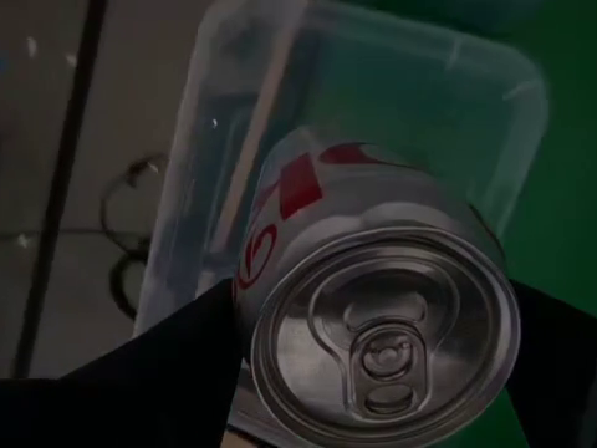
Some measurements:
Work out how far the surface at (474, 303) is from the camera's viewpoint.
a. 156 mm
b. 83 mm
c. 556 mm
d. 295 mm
b
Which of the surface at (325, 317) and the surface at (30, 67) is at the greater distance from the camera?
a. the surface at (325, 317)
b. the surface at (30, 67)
b
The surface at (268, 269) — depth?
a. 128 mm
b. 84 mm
b
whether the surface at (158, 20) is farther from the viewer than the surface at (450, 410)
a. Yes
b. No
a
